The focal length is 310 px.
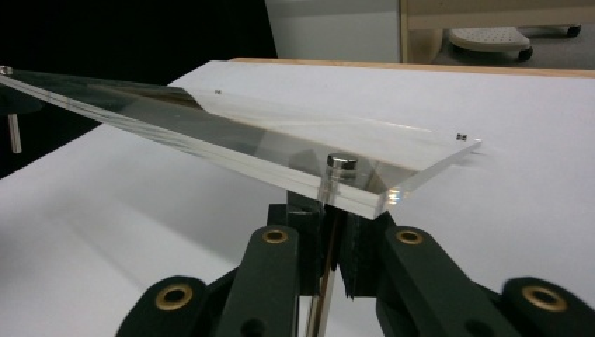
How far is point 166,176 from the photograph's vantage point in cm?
34.3

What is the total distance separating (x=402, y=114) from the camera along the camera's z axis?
12.90 inches

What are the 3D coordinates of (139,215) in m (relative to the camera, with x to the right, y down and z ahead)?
(-0.155, 0.047, 0.299)

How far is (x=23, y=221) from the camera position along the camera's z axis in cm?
33.8

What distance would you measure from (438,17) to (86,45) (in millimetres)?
1296

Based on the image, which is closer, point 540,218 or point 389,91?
point 540,218

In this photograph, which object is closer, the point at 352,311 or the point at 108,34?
the point at 352,311

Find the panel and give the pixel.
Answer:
(246, 132)

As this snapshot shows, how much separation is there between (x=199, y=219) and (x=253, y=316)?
242mm

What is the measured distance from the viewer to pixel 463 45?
158.5cm

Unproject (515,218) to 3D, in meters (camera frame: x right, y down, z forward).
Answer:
(0.146, 0.033, 0.202)

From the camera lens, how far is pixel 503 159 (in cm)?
24.5

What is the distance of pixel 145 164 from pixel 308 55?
4.429 feet

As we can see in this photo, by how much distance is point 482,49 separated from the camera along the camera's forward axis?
60.04 inches

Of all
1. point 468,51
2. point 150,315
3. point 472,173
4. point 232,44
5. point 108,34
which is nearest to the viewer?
point 150,315

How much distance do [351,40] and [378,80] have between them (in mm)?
1144

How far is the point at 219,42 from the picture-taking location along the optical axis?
1.32 m

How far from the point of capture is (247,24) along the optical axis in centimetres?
141.0
